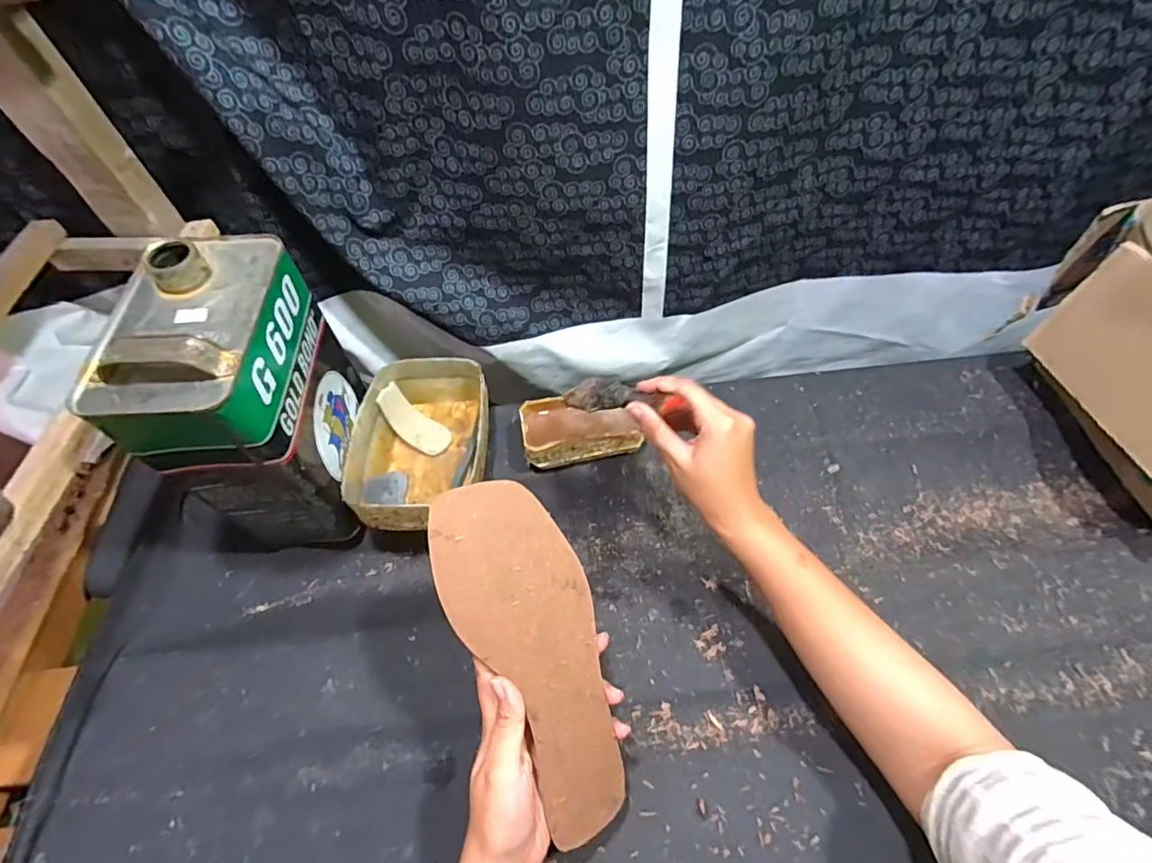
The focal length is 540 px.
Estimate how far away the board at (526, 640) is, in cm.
34.7
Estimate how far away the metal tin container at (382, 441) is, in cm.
55.5
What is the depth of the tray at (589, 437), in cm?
57.4
